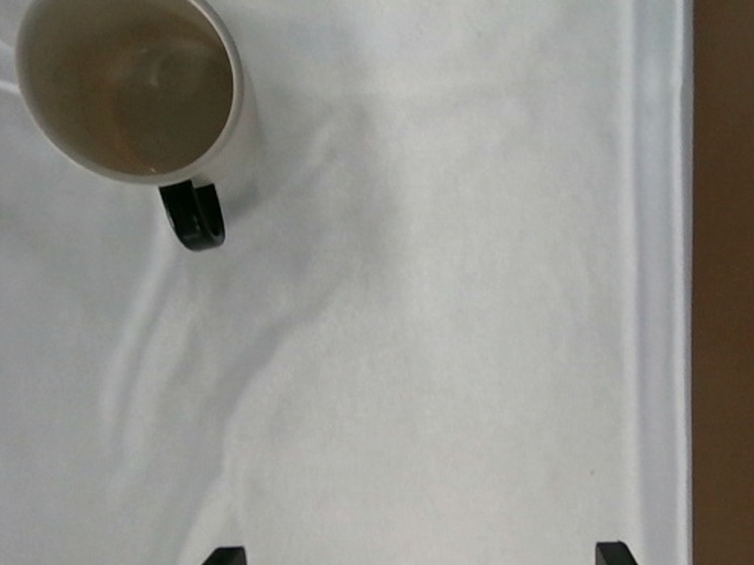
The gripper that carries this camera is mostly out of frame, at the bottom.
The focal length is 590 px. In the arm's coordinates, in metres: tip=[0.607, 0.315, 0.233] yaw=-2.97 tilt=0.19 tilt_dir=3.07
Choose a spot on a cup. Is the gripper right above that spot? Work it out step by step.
Cup: pixel (131, 79)
Going straight down, the gripper lands at: (376, 372)
Gap right in the image ≈ -0.131 m
Gap up in the image ≈ 0.179 m
Image right, in the arm's axes = (cos(yaw), sin(yaw)) = (cos(-2.97), sin(-2.97)) = (-0.985, -0.171)
Image up, in the arm's axes = (-sin(yaw), cos(yaw)) = (0.171, -0.985)
Move = gap right * image right + gap up * image up = -0.131 * (-0.985, -0.171) + 0.179 * (0.171, -0.985) = (0.160, -0.154) m
Goal = tip + move = (0.607, 0.315) + (0.160, -0.154) = (0.767, 0.161) m
Length of the move = sqrt(0.160^2 + (-0.154)^2) = 0.222 m
Lined up (within 0.02 m)? 0.222 >= 0.02, so no
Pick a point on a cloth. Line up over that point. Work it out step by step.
Cloth: pixel (413, 392)
Going straight down, the gripper lands at: (376, 372)
Gap right in the image ≈ 0.024 m
Gap up in the image ≈ -0.015 m
Image right, in the arm's axes = (cos(yaw), sin(yaw)) = (cos(-2.97), sin(-2.97)) = (-0.985, -0.171)
Image up, in the arm's axes = (-sin(yaw), cos(yaw)) = (0.171, -0.985)
Move = gap right * image right + gap up * image up = 0.024 * (-0.985, -0.171) + (-0.015) * (0.171, -0.985) = (-0.026, 0.011) m
Goal = tip + move = (0.607, 0.315) + (-0.026, 0.011) = (0.581, 0.326) m
Length of the move = sqrt((-0.026)^2 + 0.011^2) = 0.028 m
Lined up before the move (within 0.02 m)? 0.028 >= 0.02, so no
